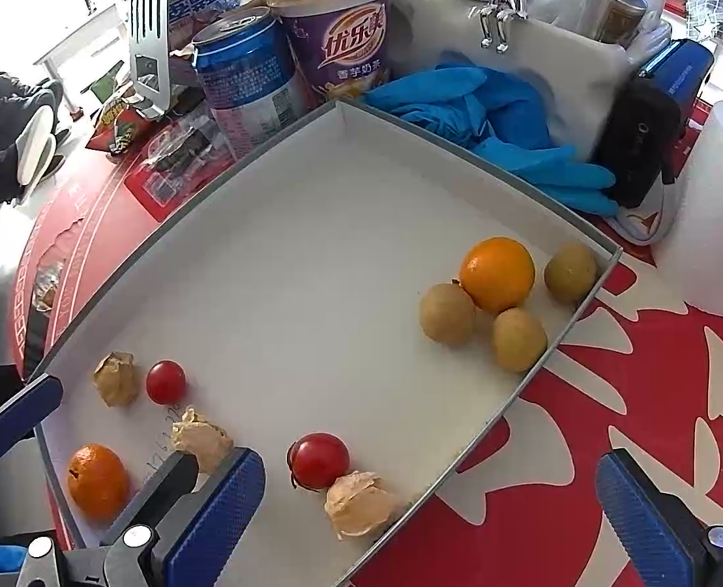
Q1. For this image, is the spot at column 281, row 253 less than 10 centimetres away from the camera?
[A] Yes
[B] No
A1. [B] No

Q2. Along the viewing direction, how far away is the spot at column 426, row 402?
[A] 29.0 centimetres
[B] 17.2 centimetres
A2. [B] 17.2 centimetres

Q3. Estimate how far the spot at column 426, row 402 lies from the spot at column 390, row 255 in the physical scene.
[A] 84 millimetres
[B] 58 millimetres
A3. [A] 84 millimetres

